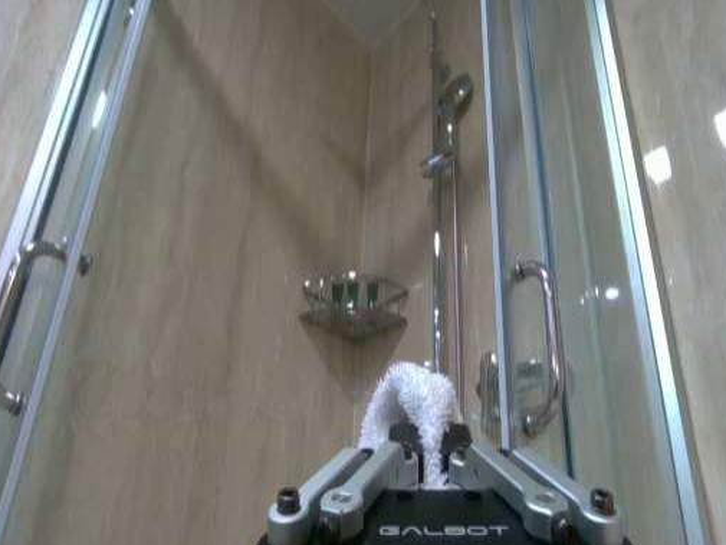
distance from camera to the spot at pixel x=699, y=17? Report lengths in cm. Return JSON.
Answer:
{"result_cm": 91.7}
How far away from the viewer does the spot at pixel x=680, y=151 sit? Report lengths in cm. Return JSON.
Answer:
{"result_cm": 87.4}
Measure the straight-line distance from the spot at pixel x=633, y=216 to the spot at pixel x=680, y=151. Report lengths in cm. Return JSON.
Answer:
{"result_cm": 13.8}
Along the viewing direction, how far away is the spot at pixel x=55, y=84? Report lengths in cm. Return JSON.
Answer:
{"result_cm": 110.3}
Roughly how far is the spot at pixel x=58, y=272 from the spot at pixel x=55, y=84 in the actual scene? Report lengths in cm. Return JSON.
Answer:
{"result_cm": 65.3}
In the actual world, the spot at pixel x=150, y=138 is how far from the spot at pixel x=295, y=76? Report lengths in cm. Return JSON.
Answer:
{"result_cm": 54.9}
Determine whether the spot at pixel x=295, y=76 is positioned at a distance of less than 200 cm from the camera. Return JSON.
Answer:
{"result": true}
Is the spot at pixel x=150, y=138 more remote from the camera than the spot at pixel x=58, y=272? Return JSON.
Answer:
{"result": true}
